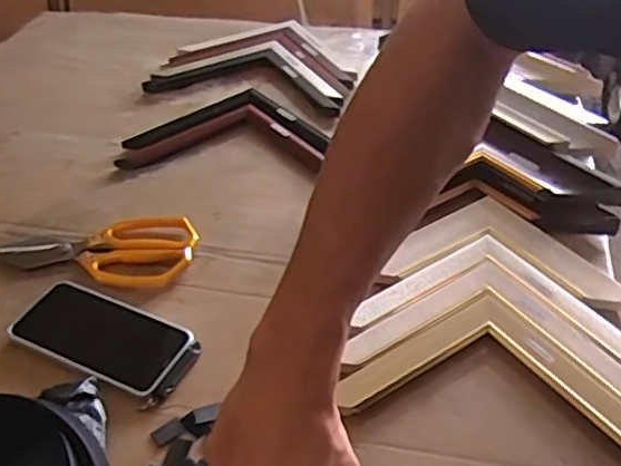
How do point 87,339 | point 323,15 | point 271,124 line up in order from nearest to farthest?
point 87,339 < point 271,124 < point 323,15

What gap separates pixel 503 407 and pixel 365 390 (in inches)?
4.59

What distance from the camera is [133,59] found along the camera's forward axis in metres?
1.05

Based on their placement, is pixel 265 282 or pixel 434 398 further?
pixel 265 282

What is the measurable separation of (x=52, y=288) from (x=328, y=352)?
39.0 centimetres

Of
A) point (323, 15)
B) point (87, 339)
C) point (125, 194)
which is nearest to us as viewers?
point (87, 339)

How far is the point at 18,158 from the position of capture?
2.805 feet

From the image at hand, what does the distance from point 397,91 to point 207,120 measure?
552 mm

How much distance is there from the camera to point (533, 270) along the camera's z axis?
65.7 cm

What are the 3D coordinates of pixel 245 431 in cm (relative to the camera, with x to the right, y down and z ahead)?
(-3.5, 10.8, 36.3)

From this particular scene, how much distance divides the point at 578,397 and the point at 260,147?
477mm

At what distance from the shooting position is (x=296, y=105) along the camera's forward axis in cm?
90.7

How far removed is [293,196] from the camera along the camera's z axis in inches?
30.31

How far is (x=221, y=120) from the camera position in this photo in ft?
2.89

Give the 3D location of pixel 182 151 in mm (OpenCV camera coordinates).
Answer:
(-164, -105, 851)

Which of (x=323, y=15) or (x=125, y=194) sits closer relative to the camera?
(x=125, y=194)

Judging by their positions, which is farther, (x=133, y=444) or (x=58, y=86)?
(x=58, y=86)

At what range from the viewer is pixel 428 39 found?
1.183 feet

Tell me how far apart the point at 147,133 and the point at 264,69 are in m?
0.23

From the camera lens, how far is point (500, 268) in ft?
2.15

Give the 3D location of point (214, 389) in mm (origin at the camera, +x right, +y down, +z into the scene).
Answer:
(-82, 134, 570)

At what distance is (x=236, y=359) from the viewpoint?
23.38 inches

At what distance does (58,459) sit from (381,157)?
1.050 ft
